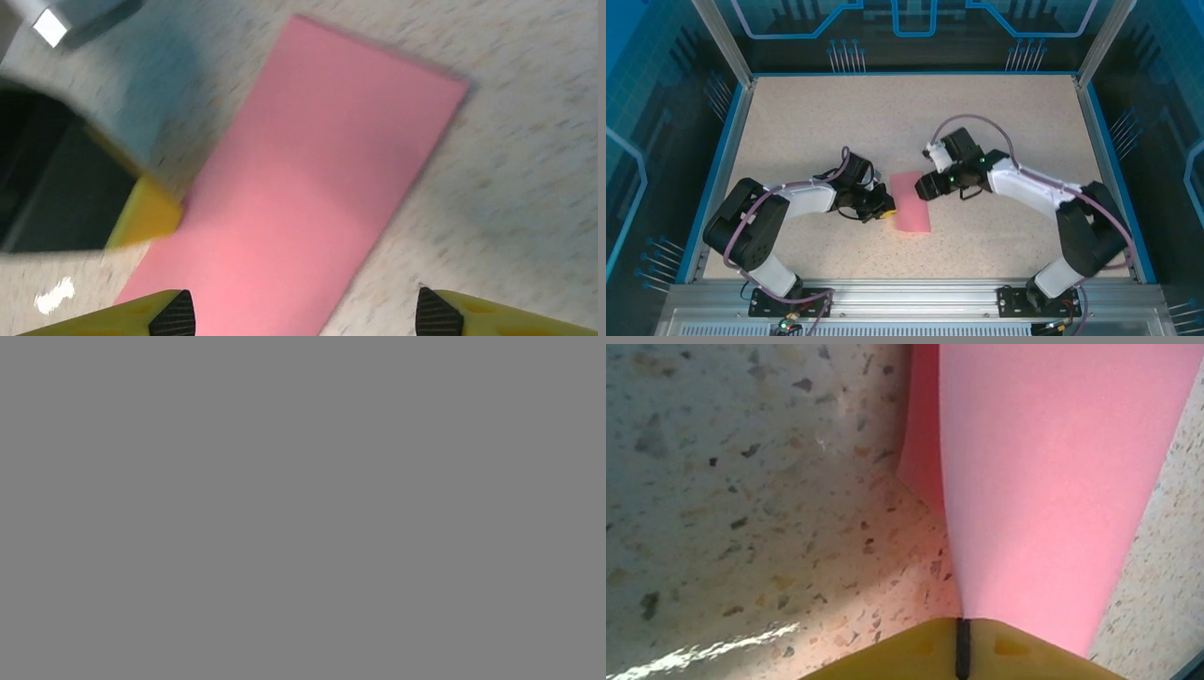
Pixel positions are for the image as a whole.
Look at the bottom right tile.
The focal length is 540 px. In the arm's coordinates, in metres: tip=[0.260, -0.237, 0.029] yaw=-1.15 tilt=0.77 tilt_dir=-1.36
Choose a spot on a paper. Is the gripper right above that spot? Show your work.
Paper: pixel (1081, 367)
Going straight down, the gripper lands at: (894, 582)
Offset right in the picture ≈ 0.046 m
Offset up in the picture ≈ 0.032 m
Picture right, in the arm's axes = (cos(yaw), sin(yaw)) = (cos(-1.15), sin(-1.15)) = (0.408, -0.913)
Picture up, in the arm's axes = (-sin(yaw), cos(yaw)) = (0.913, 0.408)
Move = offset right · picture right + offset up · picture up = 0.046 · (0.408, -0.913) + 0.032 · (0.913, 0.408) = (0.048, -0.029) m
Target = tip + move = (0.260, -0.237) + (0.048, -0.029) = (0.308, -0.266) m
Length of the move = √(0.048² + (-0.029)²) = 0.056 m
Lined up (within 0.02 m)? 0.056 ≥ 0.02, so no
